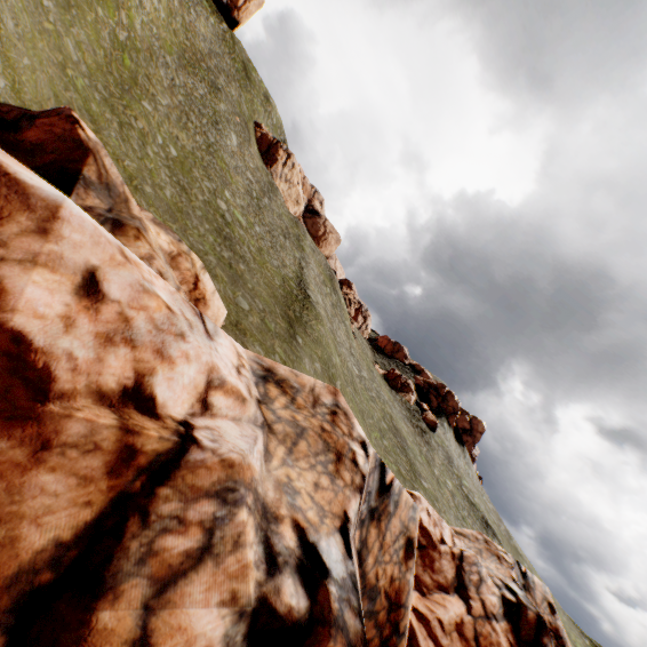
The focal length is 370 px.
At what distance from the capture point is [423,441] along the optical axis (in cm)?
5284

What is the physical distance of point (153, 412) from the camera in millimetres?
4667

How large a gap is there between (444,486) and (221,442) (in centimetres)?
4917

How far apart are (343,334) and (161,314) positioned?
4562cm

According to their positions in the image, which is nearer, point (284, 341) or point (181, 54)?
point (284, 341)

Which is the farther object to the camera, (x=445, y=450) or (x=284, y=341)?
(x=445, y=450)

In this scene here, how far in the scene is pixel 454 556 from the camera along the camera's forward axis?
1595 centimetres

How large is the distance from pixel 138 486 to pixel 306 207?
67432 mm

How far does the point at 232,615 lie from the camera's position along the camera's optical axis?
13.7ft

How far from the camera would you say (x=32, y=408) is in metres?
3.49

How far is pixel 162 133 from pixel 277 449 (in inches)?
1227

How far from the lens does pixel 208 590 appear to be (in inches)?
163

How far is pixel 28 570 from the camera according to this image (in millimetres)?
3327

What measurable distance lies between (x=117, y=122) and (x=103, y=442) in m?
25.7

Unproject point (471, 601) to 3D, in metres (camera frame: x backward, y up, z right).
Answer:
(-14.50, -11.08, 5.89)

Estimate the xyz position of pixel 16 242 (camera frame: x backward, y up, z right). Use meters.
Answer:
(-3.42, 0.74, -2.84)

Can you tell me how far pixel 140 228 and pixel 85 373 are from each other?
33.5ft

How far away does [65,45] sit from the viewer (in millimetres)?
19841

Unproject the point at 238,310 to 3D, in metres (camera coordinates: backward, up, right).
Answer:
(-23.82, 0.84, -5.52)

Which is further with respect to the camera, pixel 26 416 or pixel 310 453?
pixel 310 453

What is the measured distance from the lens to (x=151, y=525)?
3999mm

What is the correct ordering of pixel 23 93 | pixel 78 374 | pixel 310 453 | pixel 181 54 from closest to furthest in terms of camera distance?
pixel 78 374, pixel 310 453, pixel 23 93, pixel 181 54

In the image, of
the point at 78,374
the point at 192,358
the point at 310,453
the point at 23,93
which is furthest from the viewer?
the point at 23,93
